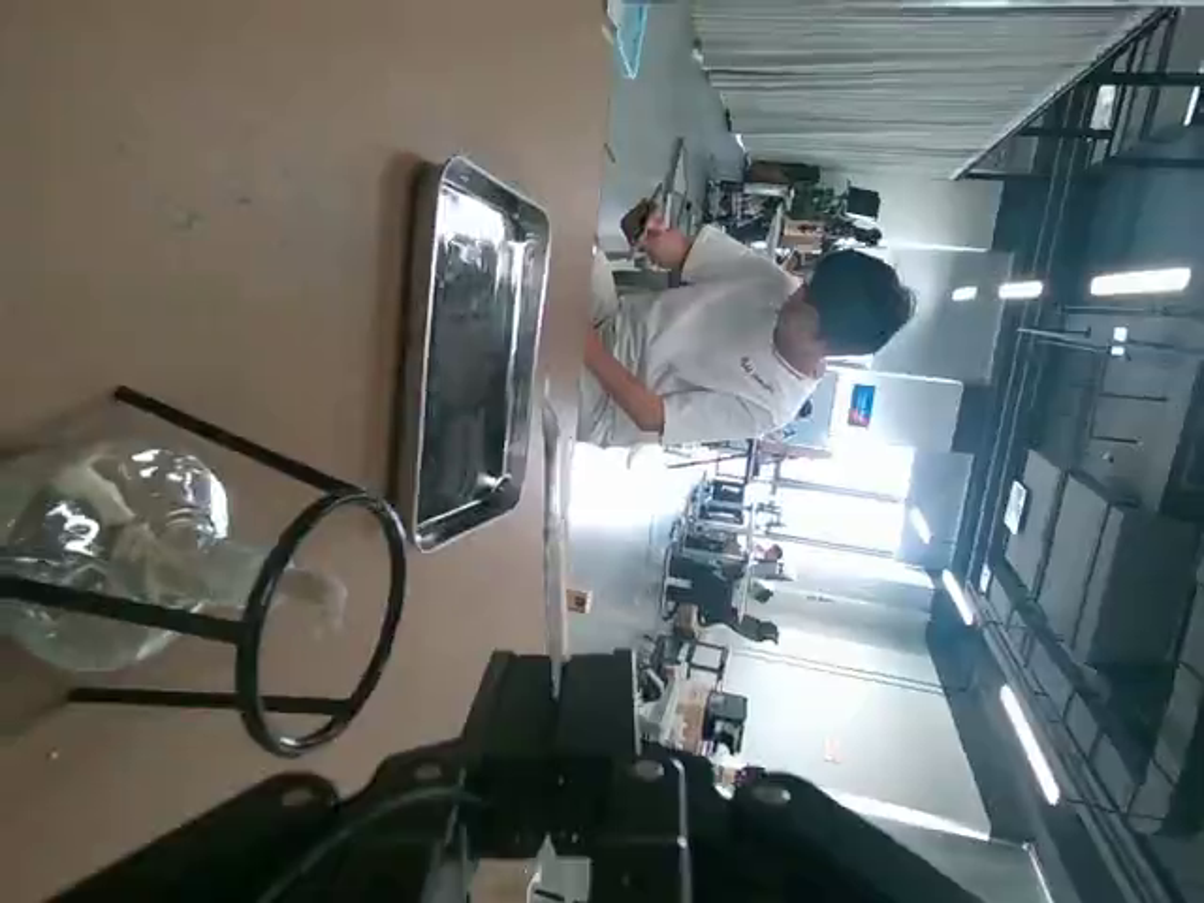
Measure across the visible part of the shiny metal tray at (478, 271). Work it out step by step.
Real size ≈ 26.6 cm
Edge pixels: (453, 539), (486, 174)
Size in pixels = √((486 - 453)² + (539 - 174)²) = 366 px
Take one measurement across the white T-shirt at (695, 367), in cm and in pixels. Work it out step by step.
Real size ≈ 45.5 cm
Edge pixels: (691, 249), (698, 441)
Size in pixels = √((698 - 691)² + (441 - 249)²) = 192 px
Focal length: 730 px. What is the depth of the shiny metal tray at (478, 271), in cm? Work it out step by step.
Distance = focal length · real size / size in pixels = 730 · 26.6 / 366 = 53.1 cm
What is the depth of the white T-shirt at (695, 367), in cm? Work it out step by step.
Distance = focal length · real size / size in pixels = 730 · 45.5 / 192 = 173.0 cm
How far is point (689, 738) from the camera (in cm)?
265.3
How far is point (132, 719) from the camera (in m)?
0.304
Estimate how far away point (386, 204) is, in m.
0.429
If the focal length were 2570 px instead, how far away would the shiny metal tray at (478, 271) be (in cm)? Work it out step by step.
Distance = focal length · real size / size in pixels = 2570 · 26.6 / 366 = 186.8 cm
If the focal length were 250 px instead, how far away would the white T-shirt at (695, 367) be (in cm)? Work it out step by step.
Distance = focal length · real size / size in pixels = 250 · 45.5 / 192 = 59.2 cm
